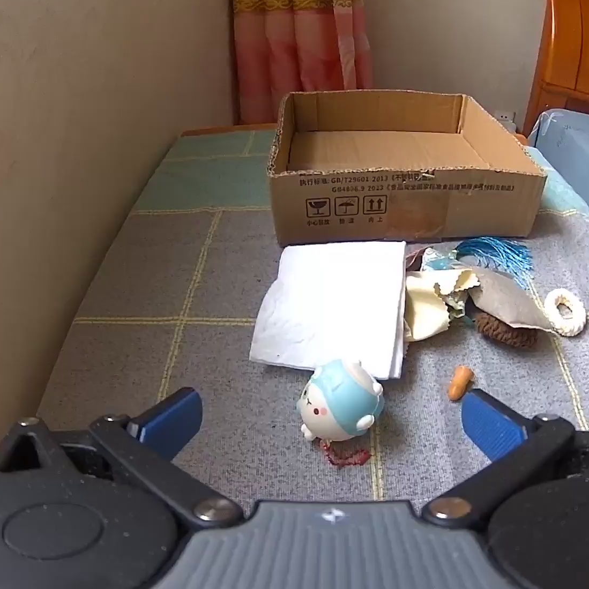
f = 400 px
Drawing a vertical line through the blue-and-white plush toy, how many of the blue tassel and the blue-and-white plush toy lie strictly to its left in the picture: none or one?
none
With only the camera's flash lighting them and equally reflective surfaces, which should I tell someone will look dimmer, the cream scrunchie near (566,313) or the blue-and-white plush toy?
the cream scrunchie
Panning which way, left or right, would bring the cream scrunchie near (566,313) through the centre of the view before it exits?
right
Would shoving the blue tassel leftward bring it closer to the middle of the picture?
yes
